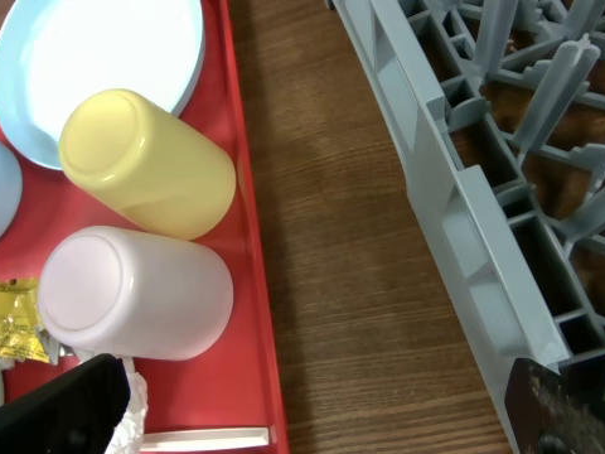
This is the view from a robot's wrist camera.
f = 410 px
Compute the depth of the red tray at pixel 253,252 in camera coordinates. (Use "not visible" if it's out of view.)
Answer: Around 241 mm.
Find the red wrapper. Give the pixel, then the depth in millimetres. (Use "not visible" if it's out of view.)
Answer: not visible
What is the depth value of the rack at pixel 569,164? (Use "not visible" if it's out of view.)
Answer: Around 212 mm.
